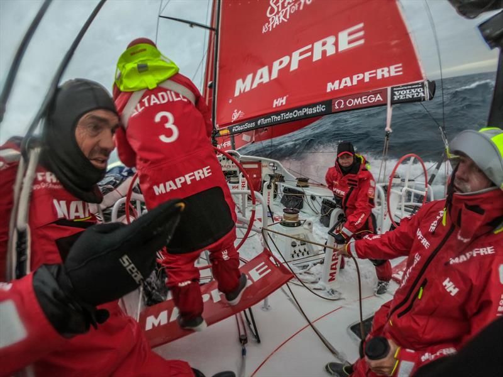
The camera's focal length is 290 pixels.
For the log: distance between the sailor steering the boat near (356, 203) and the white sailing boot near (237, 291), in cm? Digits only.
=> 160.4
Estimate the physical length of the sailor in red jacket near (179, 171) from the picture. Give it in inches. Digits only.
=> 59.5
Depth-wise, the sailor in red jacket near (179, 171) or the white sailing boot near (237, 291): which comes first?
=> sailor in red jacket
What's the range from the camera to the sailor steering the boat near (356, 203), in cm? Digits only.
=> 286.5
